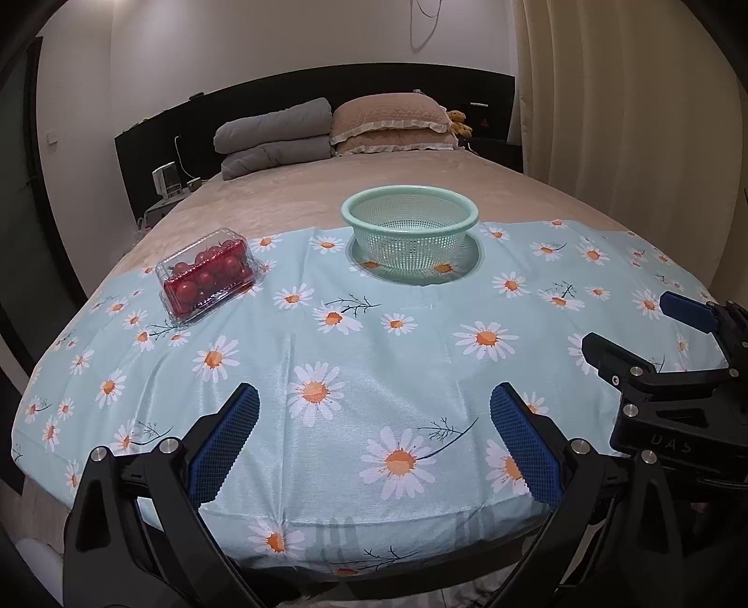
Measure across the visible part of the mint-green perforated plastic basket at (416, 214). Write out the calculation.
Physical size ≈ 15.6 cm
Edges: (352, 228), (470, 228)
Size in the image = 470 - 352 = 118 px
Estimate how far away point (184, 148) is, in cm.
144.9
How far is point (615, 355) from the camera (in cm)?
10.4
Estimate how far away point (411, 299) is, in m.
0.359
